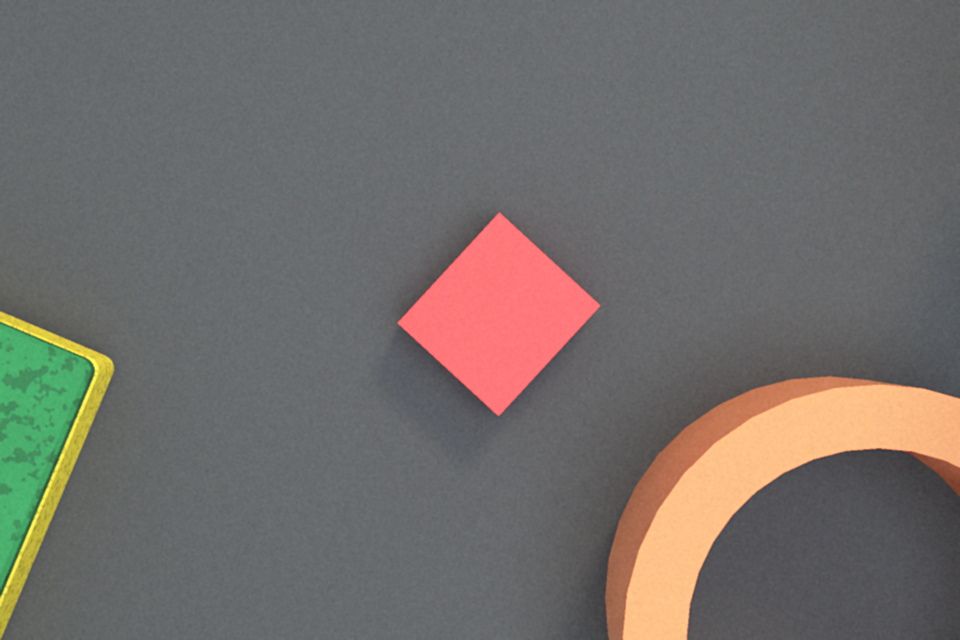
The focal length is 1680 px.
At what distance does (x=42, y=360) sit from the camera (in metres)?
0.358

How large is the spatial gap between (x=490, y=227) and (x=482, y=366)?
0.030 metres

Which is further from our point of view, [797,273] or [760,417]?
[797,273]

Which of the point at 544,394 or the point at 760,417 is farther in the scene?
the point at 544,394

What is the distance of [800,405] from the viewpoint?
335 mm

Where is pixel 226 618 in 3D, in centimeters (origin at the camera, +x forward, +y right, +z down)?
(38.3, -5.8, 6.8)

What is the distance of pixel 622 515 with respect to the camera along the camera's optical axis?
382mm

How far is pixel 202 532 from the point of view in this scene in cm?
38.3

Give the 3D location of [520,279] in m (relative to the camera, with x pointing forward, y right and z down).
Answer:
(0.367, 0.009, -0.009)

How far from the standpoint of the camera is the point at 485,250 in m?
0.367

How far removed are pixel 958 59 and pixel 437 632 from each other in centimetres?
17.6

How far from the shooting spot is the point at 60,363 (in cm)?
35.8

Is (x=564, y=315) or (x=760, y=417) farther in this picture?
(x=564, y=315)

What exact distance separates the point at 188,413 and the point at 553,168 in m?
0.100

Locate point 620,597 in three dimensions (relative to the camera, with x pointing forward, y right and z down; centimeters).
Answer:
(34.8, 2.9, 5.7)

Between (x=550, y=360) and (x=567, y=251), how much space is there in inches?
0.99

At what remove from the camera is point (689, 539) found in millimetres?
335

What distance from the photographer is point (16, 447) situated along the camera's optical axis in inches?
14.08

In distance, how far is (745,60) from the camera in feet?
1.257

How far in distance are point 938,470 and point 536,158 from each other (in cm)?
11.4

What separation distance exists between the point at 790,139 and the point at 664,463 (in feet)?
0.263
